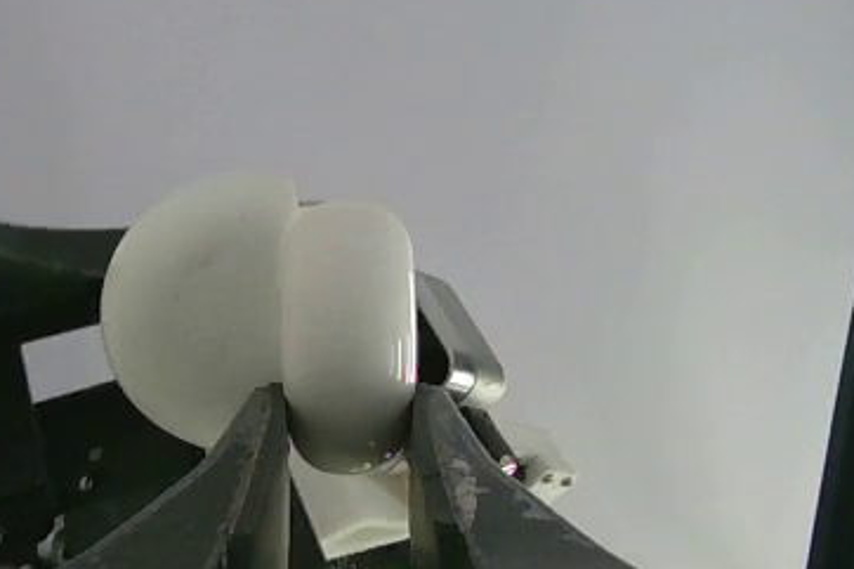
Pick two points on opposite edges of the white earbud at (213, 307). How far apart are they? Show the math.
Real size ≈ 5.0 cm
Edges: (104, 286), (416, 346)
Apparent size = sqrt((416 - 104)^2 + (346 - 286)^2) = 318 px
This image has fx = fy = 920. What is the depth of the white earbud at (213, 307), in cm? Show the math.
Depth = focal length * real size / apparent size = 920 * 5.0 / 318 = 14.5 cm
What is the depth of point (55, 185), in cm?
68.8
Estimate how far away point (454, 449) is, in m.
0.115
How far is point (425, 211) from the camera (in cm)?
76.9
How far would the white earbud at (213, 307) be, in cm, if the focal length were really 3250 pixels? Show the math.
Depth = focal length * real size / apparent size = 3250 * 5.0 / 318 = 51.1 cm
